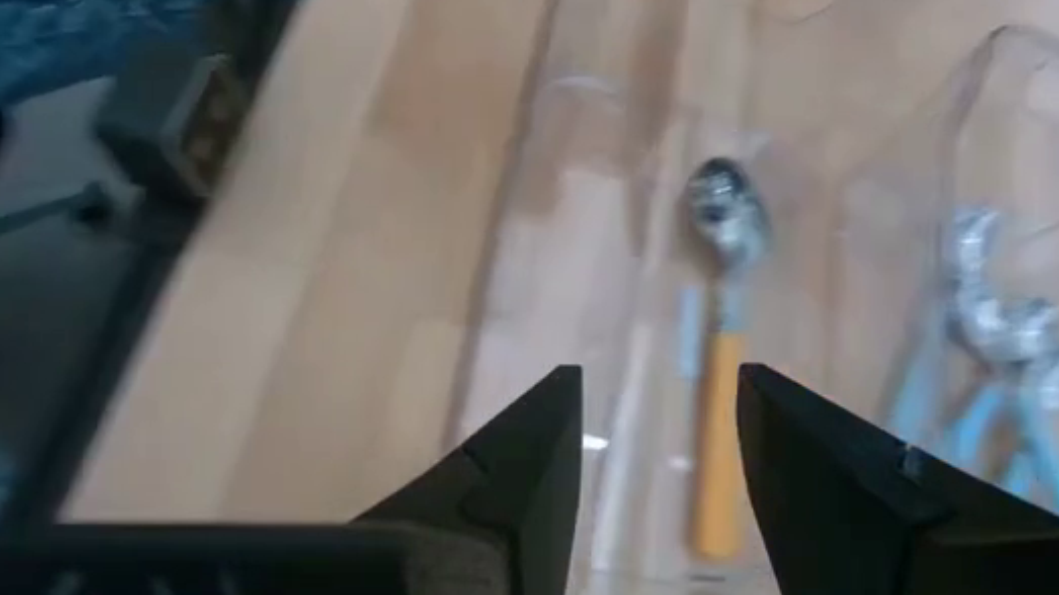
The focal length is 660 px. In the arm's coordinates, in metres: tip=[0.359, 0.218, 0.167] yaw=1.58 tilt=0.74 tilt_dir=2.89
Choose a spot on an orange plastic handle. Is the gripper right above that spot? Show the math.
Orange plastic handle: at (719, 482)
Spot straight below the gripper: (523, 461)
Offset right in the picture ≈ 0.082 m
Offset up in the picture ≈ -0.007 m
Picture right, in the arm's axes = (cos(yaw), sin(yaw)) = (cos(1.58), sin(1.58)) = (-0.009, 1.000)
Picture up, in the arm's axes = (-sin(yaw), cos(yaw)) = (-1.000, -0.009)
Move = offset right × picture right + offset up × picture up = 0.082 × (-0.009, 1.000) + (-0.007) × (-1.000, -0.009) = (0.006, 0.082) m
Target = tip + move = (0.359, 0.218) + (0.006, 0.082) = (0.365, 0.300) m
Distance to move = √(0.006² + 0.082²) = 0.082 m
Lined up (within 0.02 m)? 0.082 ≥ 0.02, so no
